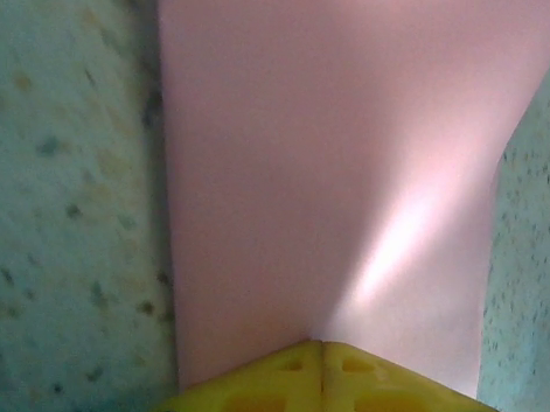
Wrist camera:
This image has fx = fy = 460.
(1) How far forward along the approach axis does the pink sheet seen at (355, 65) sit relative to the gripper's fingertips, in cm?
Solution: 2.7 cm along the approach axis.
